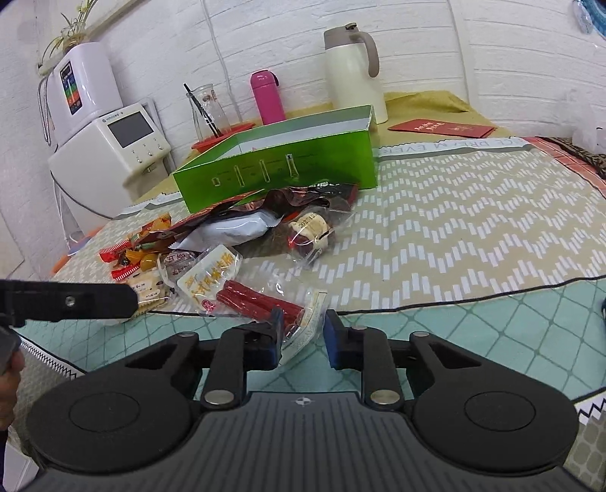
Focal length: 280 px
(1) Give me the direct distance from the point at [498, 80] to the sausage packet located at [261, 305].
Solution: 0.831 metres.
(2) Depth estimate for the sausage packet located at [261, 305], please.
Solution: 0.181 metres.
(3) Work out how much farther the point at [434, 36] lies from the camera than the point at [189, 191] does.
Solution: 0.150 metres.
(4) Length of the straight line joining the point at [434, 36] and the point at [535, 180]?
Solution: 0.561 metres.
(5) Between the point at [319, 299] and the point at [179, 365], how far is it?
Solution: 0.125 metres.
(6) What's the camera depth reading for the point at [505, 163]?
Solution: 0.285 metres.
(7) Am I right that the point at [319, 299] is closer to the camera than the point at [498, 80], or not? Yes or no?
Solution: Yes.
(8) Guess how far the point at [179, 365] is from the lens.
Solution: 0.068 metres.
